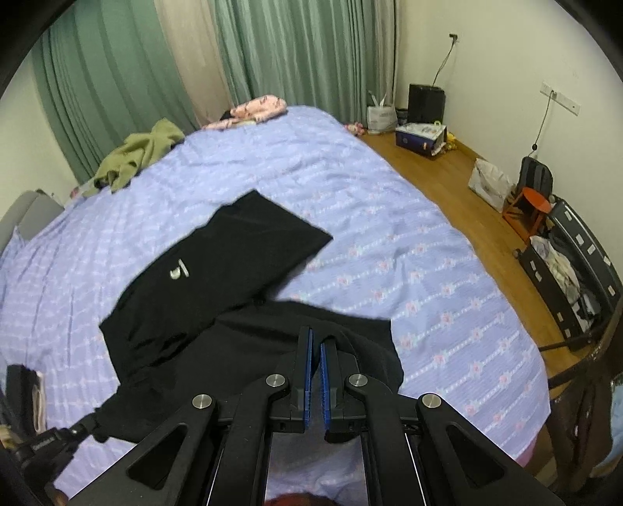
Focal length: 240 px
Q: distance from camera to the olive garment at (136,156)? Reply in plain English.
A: Measured from the camera, the olive garment at (136,156) is 82.9 cm away.
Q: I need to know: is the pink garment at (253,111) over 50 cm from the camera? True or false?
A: true
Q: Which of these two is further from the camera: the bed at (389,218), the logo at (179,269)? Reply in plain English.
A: Ranking the bed at (389,218) and the logo at (179,269) by depth, the farther comes out as the bed.
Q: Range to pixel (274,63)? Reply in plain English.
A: The range from the camera to pixel (274,63) is 135.4 cm.
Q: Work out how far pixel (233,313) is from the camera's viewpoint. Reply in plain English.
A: The camera sees pixel (233,313) at a depth of 36.3 cm.
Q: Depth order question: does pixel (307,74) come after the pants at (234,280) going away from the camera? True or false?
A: true
